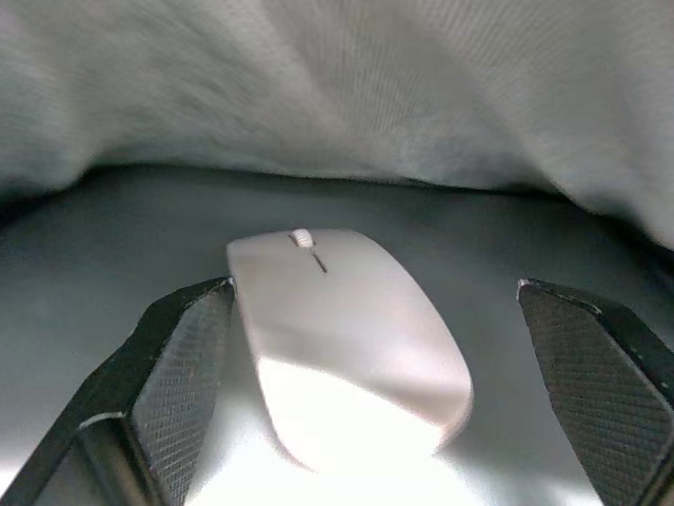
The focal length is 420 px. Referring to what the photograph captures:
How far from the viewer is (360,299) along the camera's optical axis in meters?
0.12

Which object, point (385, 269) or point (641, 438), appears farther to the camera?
point (385, 269)

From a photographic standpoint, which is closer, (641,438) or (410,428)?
(641,438)

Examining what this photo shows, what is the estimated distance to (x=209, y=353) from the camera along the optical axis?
0.08 m

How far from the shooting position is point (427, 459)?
10.0cm

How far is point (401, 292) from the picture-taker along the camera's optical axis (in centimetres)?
12.4

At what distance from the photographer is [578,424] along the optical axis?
0.248ft

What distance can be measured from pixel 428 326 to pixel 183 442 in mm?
69

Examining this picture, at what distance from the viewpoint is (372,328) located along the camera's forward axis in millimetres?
112

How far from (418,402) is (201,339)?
50 mm

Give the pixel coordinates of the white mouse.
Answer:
(348, 337)

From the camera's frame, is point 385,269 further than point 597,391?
Yes

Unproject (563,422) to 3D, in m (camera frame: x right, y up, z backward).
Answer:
(0.045, -0.034, -0.081)

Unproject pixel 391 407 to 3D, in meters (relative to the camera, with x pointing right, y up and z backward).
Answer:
(0.012, -0.036, -0.095)

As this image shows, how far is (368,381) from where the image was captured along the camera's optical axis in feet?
0.33

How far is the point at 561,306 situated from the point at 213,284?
7.1 cm

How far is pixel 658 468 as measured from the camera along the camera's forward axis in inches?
2.48

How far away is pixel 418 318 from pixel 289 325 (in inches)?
1.43
